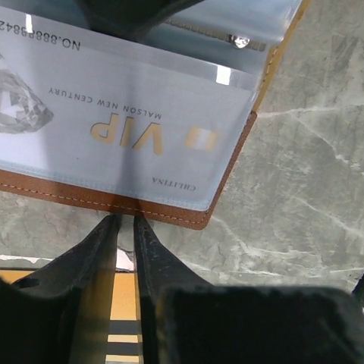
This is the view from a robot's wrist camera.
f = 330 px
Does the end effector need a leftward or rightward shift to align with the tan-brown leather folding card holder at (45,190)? Left
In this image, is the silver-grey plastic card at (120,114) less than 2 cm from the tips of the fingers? No
